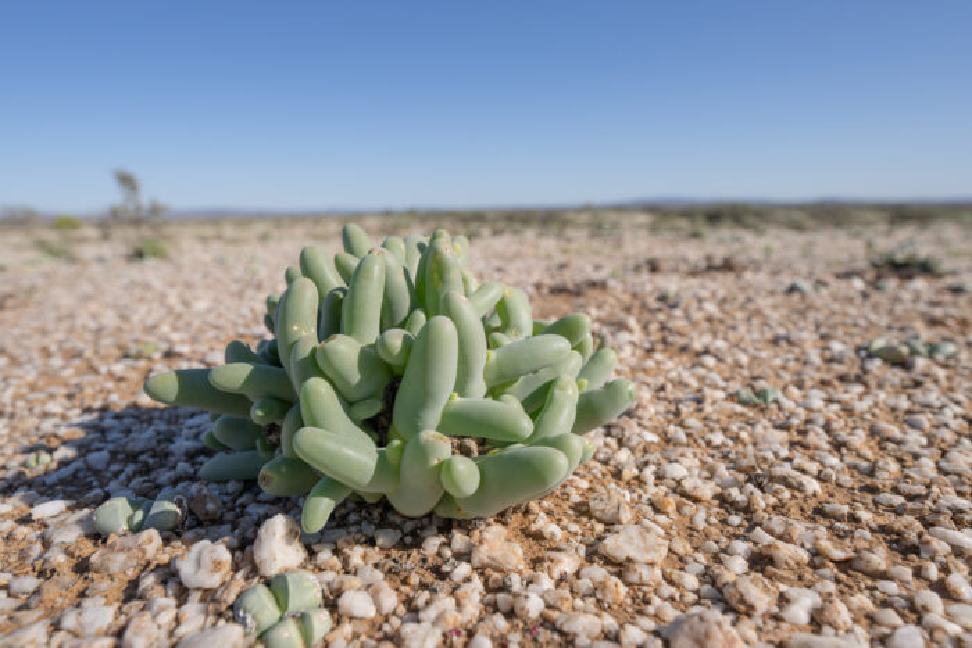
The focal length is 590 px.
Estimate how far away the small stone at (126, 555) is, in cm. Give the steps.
Endpoints: (89, 560), (162, 547)
True size ≈ 2.5 cm
Apparent size = √((162 − 89)² + (560 − 547)²) = 74 px
Distance from the camera = focal length × true size ÷ apparent size = 590 × 2.5 ÷ 74 = 19.9 cm
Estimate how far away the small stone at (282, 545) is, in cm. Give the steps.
Endpoints: (267, 518), (285, 571)
True size ≈ 1.9 cm
Apparent size = √((285 − 267)² + (571 − 518)²) = 56 px
Distance from the camera = focal length × true size ÷ apparent size = 590 × 1.9 ÷ 56 = 20.0 cm
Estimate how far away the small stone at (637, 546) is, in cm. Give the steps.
Endpoints: (598, 545), (667, 545)
True size ≈ 2.4 cm
Apparent size = 667 − 598 = 69 px
Distance from the camera = focal length × true size ÷ apparent size = 590 × 2.4 ÷ 69 = 20.5 cm
